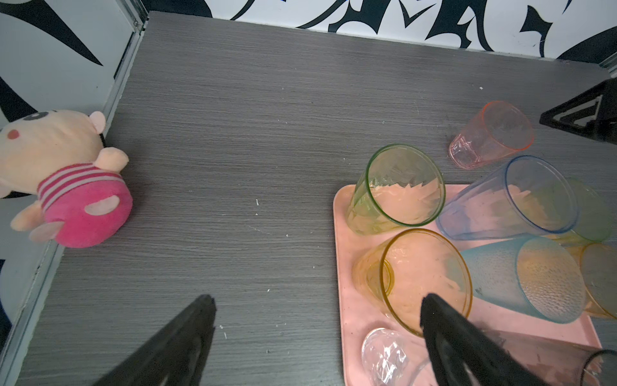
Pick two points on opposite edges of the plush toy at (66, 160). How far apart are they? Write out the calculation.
True size: about 16.4 cm
Edge pixels: (66, 110), (66, 245)
Size in the image = 245 - 110 = 135 px
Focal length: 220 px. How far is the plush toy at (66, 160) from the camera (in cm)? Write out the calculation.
Depth = focal length * true size / size in the image = 220 * 16.4 / 135 = 26.7 cm
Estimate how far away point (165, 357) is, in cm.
6.6
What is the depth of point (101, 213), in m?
0.246
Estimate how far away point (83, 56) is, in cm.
37.5
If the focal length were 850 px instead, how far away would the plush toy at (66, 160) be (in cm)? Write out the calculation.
Depth = focal length * true size / size in the image = 850 * 16.4 / 135 = 103.3 cm
